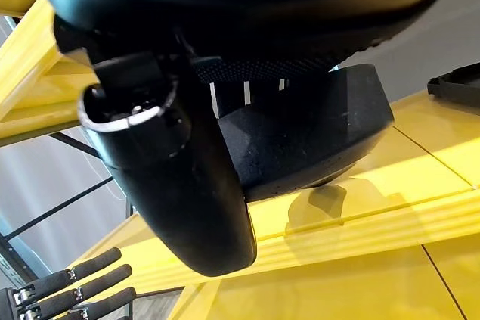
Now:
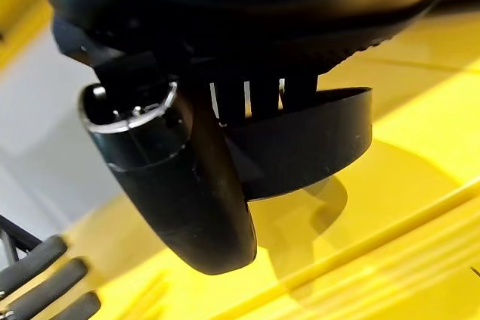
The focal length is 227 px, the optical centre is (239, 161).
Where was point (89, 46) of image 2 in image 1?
on the gripper
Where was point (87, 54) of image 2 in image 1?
on the gripper
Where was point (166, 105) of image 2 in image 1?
on the gripper
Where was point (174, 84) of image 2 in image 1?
on the gripper
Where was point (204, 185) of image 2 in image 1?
on the gripper
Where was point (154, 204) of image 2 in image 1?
on the gripper
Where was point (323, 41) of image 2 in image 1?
on the gripper
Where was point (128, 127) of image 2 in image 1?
on the gripper
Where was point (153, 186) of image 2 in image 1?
on the gripper
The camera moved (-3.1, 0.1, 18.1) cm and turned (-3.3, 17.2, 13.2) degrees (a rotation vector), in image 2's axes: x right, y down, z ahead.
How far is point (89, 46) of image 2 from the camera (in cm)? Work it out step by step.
Match in image 1: it moves with the camera, so can't triangulate
Depth by eye ≈ 5.3 cm
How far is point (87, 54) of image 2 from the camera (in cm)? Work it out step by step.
Match in image 1: it moves with the camera, so can't triangulate
Depth by eye ≈ 5.4 cm
